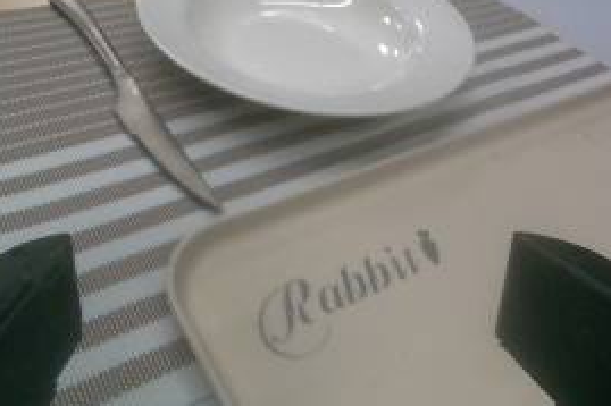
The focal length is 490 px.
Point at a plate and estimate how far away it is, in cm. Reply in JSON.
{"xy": [305, 26], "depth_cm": 35.1}
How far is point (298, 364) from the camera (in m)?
0.192
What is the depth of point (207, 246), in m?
0.217
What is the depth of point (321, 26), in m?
0.353
